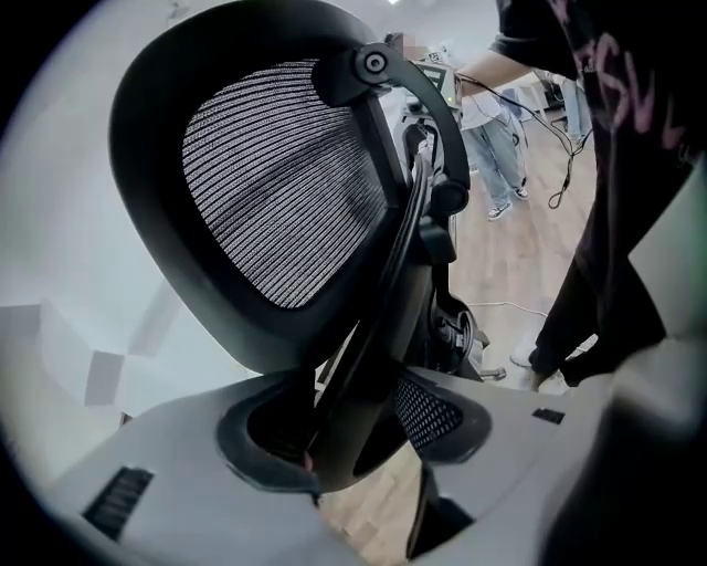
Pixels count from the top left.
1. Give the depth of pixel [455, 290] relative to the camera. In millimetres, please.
1144 millimeters.
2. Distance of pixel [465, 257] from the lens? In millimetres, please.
1224 millimeters.
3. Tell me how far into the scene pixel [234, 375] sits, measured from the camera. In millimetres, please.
1015 millimeters.
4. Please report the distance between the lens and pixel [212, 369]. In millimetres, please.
924 millimeters.
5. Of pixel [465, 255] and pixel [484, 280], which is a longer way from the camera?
Pixel [465, 255].
